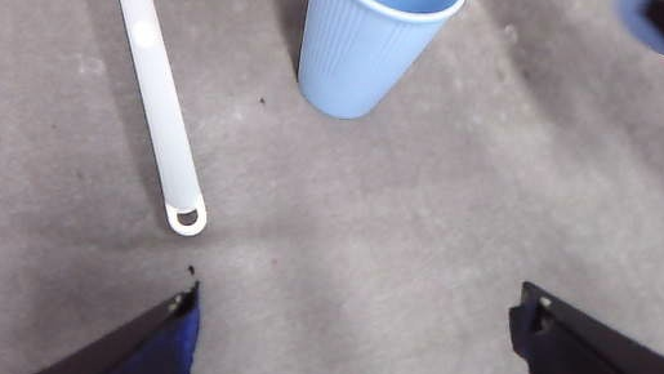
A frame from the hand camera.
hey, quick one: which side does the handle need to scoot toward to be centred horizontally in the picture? right
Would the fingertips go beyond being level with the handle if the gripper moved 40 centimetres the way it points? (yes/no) yes
